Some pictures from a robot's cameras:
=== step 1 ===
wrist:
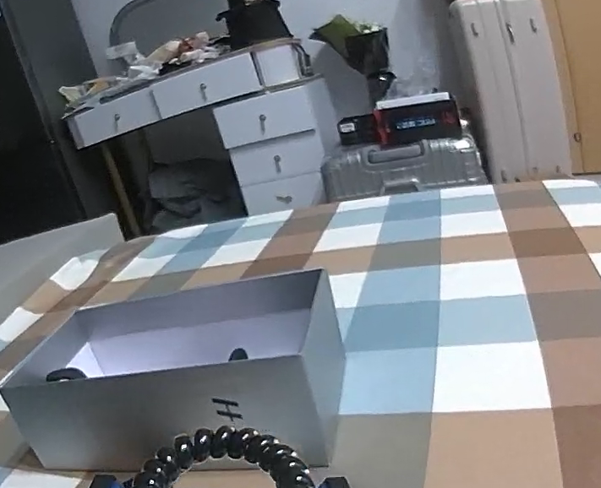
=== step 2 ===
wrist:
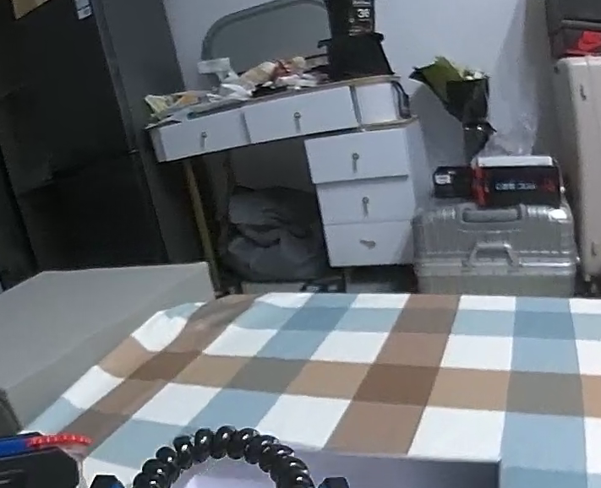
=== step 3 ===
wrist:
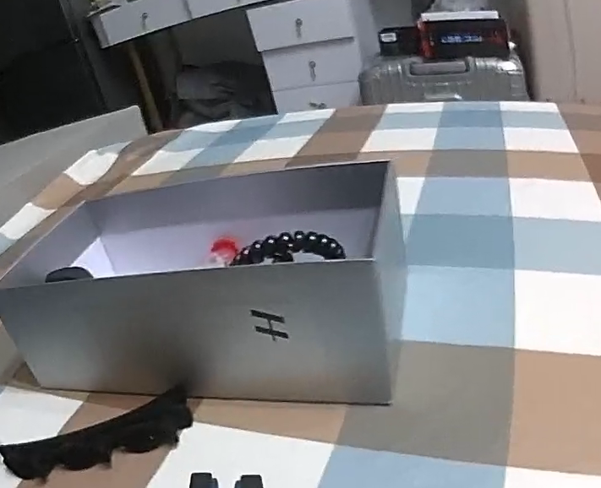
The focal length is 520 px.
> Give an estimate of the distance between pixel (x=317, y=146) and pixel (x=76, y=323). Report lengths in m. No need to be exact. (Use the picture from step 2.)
1.27 m
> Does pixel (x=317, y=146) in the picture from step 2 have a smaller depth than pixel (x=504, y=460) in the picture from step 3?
No
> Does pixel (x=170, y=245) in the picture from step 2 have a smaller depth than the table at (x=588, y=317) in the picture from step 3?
No
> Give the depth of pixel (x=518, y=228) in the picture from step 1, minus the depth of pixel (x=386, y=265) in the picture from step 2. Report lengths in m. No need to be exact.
-1.35 m
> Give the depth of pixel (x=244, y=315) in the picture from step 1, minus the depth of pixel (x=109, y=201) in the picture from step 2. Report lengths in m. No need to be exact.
-1.79 m
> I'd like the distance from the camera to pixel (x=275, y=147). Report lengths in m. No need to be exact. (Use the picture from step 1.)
1.80 m
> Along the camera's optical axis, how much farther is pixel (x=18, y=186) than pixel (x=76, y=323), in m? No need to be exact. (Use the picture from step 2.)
1.79 m
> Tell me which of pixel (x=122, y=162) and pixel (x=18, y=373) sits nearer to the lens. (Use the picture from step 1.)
Pixel (x=18, y=373)
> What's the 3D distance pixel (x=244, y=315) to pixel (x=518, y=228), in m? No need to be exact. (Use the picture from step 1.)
0.28 m
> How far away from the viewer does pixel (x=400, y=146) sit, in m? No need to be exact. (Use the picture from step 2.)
1.65 m
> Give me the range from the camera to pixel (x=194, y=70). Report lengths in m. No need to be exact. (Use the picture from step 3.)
2.04 m
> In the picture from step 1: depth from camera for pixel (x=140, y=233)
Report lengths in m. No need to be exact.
2.20 m
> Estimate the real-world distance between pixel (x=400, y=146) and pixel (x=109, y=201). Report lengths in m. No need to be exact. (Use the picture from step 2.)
1.21 m
